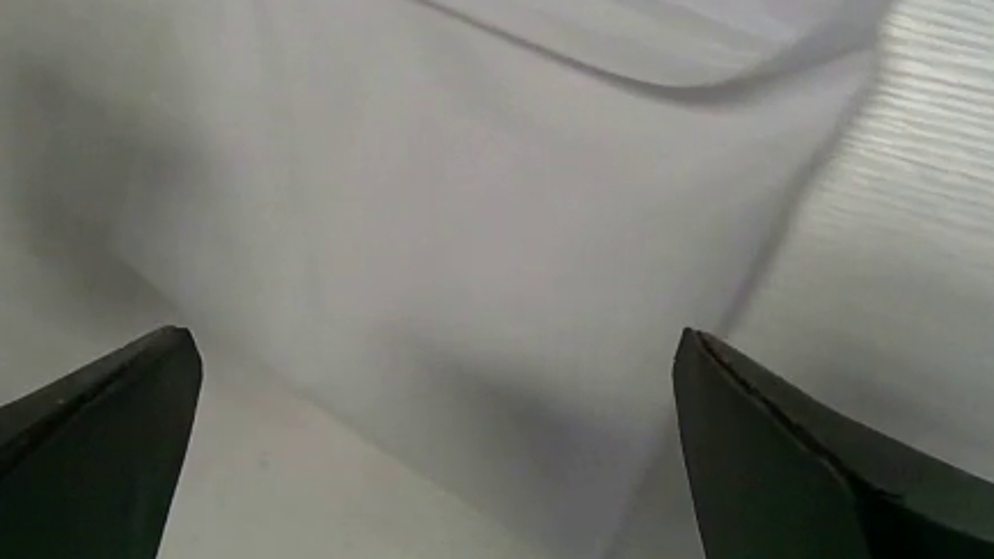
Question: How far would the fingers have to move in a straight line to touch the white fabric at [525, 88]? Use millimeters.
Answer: Approx. 132 mm.

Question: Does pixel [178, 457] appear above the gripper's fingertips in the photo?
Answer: No.

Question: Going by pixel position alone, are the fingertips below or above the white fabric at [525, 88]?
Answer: Below.

